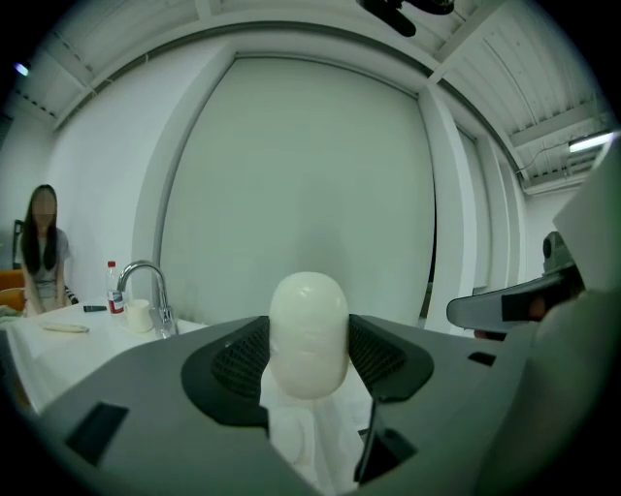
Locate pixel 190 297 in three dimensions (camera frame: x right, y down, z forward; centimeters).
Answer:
(-59.4, 25.2, 58.5)

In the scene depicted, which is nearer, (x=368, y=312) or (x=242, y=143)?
(x=242, y=143)

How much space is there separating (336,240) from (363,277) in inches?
9.93

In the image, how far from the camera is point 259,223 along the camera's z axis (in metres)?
0.651

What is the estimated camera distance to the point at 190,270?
0.588m

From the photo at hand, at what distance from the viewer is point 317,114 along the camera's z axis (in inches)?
27.41

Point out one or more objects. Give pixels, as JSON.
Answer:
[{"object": "person", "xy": [40, 251]}]

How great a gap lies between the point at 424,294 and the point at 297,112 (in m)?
1.435

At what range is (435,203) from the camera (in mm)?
877

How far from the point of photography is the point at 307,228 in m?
0.692

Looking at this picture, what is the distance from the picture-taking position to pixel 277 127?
65.7 centimetres

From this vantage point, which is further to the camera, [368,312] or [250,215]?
[368,312]

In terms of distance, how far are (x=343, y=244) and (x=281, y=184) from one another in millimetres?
423

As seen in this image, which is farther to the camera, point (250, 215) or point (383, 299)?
point (383, 299)

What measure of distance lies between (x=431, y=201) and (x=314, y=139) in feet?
2.957

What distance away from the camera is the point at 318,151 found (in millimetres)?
700

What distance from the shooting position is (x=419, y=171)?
2.752ft

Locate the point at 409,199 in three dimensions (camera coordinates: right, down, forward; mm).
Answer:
(638, -310, 815)
